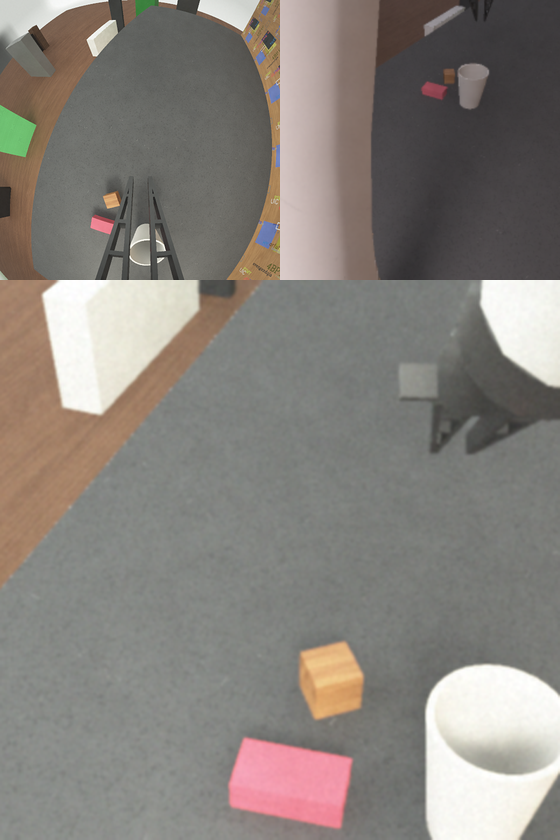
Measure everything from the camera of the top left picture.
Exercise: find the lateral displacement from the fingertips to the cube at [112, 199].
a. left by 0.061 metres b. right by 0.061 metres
a
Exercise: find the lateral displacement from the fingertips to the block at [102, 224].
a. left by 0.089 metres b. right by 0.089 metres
a
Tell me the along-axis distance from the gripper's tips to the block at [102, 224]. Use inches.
0.4 inches.
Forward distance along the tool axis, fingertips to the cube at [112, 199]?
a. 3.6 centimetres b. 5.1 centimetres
b
